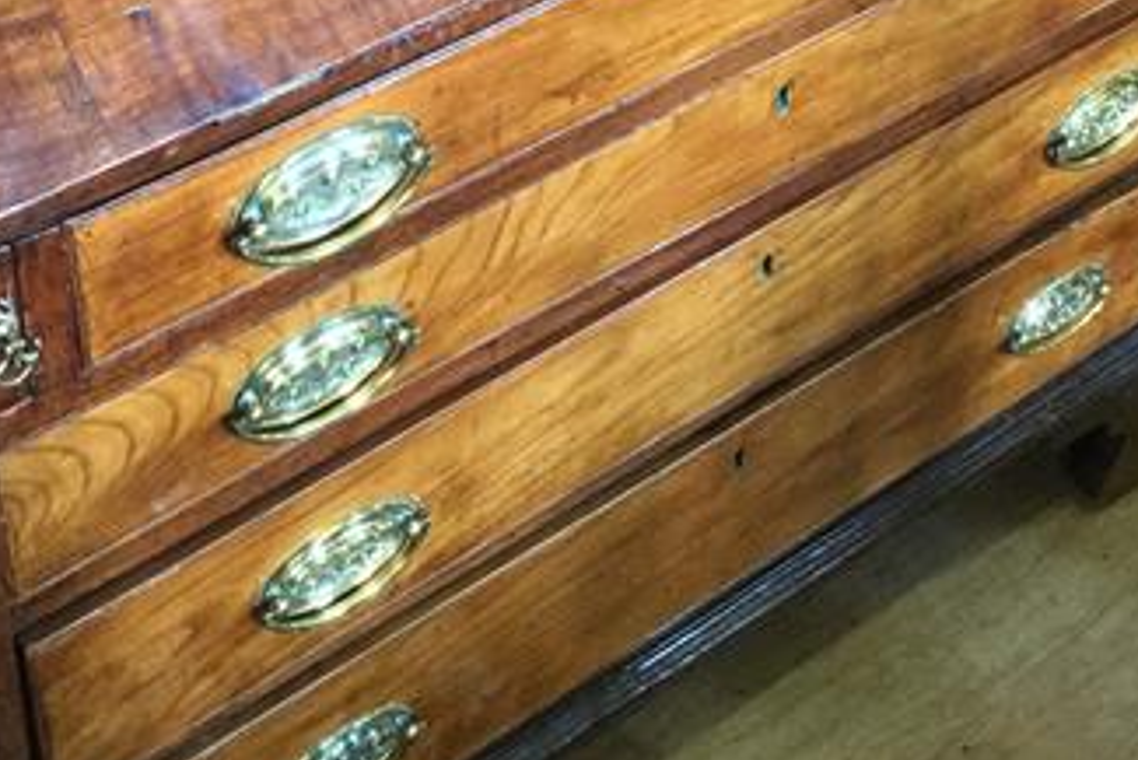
Query: I need to know: is the drawer located at (x=614, y=204) nearer the camera than the point at (x=1094, y=394) is?
Result: Yes.
Query: Please report the distance between the lens and the brass oval drawer handle located at (x=330, y=190). (in meters)
Result: 1.64 meters.
Query: For this image, determine the depth of the point at (x=498, y=106). (in meters)
Result: 1.70 meters.
Query: Find the real distance, not the image one, between the drawer located at (x=614, y=204) and the brass oval drawer handle located at (x=330, y=190). (in meters)
Result: 0.23 meters.
